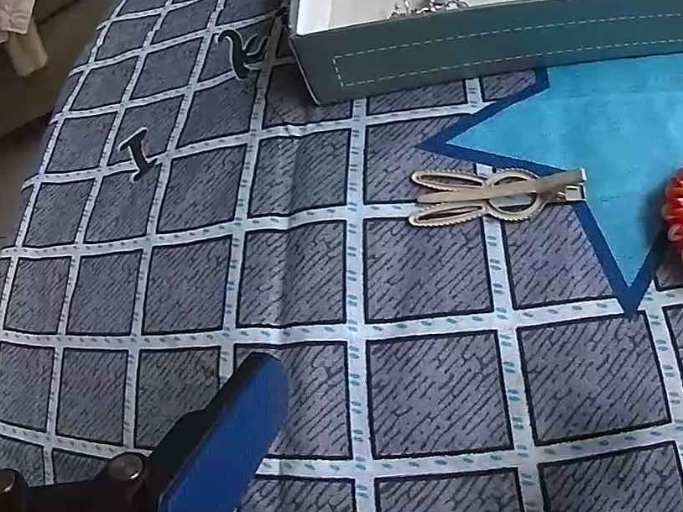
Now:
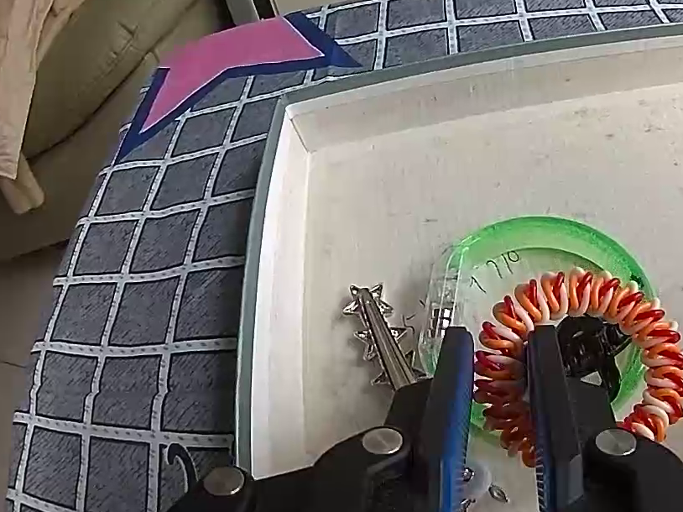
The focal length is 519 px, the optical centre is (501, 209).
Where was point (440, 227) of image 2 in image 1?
out of view
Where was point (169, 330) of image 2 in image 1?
out of view
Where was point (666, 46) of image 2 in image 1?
out of view
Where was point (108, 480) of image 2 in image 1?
[157, 71]
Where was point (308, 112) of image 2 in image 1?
out of view
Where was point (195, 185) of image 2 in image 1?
out of view
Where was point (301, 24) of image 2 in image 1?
out of view
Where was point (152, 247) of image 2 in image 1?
out of view
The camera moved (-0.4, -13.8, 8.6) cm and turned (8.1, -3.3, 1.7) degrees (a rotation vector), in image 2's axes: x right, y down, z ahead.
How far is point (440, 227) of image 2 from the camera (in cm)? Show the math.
Same point in image 1: out of view, so can't triangulate
Estimated depth ~ 19.8 cm
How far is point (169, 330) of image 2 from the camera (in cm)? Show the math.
Same point in image 1: out of view, so can't triangulate
Estimated depth ~ 18.0 cm
